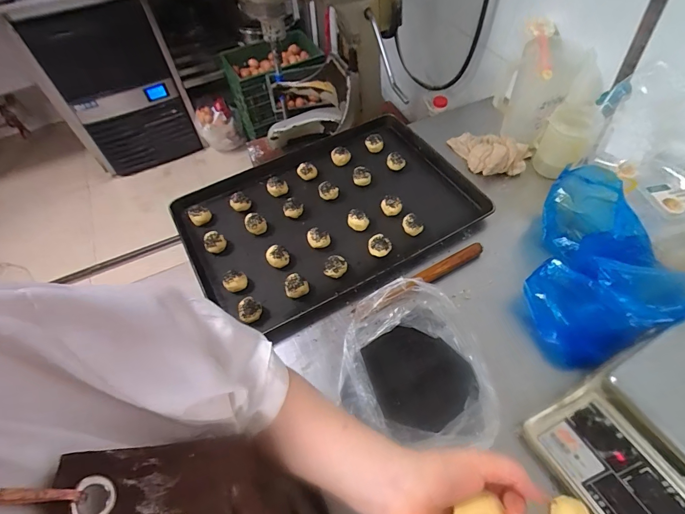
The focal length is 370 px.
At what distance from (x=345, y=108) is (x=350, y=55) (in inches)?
5.76

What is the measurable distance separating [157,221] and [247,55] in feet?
3.015

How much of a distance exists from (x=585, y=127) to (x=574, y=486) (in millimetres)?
647

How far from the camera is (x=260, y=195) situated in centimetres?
83.6

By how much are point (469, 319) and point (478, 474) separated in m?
0.419

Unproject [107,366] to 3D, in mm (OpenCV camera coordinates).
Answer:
(-144, 67, 225)

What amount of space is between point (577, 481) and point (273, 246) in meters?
0.589

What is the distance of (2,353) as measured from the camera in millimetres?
188

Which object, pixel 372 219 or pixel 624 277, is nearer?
pixel 624 277

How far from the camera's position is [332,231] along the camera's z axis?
30.82 inches

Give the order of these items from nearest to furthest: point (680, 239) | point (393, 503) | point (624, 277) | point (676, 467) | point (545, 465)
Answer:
point (393, 503)
point (676, 467)
point (545, 465)
point (624, 277)
point (680, 239)

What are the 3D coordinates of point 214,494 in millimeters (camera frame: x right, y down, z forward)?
(-82, 152, 236)

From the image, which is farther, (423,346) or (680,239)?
(680,239)

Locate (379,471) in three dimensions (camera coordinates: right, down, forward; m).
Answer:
(0.029, 0.165, 0.284)

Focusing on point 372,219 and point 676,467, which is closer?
point 676,467

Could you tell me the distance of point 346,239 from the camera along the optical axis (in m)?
0.778

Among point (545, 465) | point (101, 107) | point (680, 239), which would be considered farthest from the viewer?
point (101, 107)

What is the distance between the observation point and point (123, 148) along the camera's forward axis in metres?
1.845

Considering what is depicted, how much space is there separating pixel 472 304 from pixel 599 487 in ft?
1.004

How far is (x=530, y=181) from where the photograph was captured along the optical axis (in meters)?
0.881

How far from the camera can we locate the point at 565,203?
2.313 feet

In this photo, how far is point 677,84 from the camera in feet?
2.068

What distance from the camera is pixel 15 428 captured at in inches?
7.14
